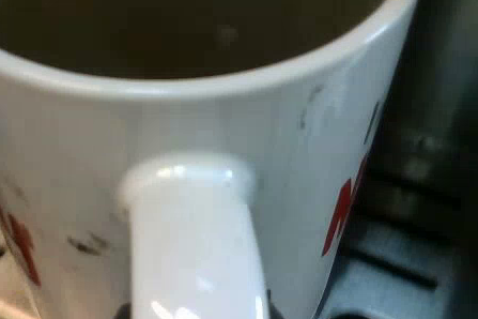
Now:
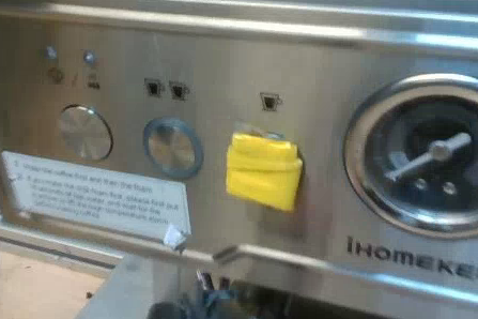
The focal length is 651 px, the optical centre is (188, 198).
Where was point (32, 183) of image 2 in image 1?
out of view
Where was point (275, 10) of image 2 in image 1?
out of view
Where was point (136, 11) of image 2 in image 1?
out of view
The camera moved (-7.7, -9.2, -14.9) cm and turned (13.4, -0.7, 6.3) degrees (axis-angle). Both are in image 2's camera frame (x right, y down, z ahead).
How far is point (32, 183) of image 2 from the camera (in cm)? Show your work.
In image 1: out of view, so can't triangulate
Depth by eye ≈ 22.9 cm
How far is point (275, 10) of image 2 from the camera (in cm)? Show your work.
In image 1: out of view, so can't triangulate
Depth by eye ≈ 16.5 cm
